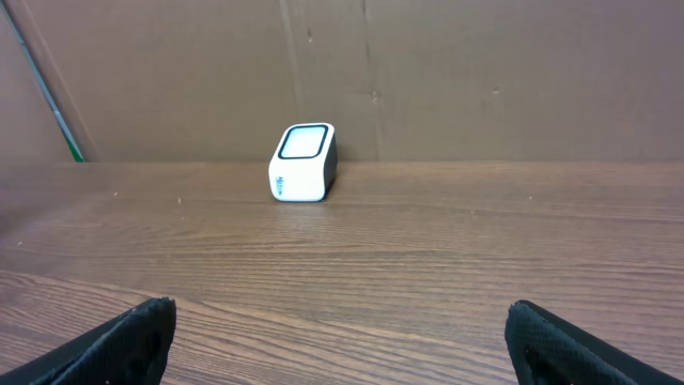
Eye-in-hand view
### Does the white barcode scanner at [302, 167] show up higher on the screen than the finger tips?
yes

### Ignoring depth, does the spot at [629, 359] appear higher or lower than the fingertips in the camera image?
lower

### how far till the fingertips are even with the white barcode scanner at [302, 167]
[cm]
41.4 cm

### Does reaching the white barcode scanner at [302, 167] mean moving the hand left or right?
left

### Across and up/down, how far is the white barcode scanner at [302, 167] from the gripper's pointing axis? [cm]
5.7 cm left, 11.2 cm down

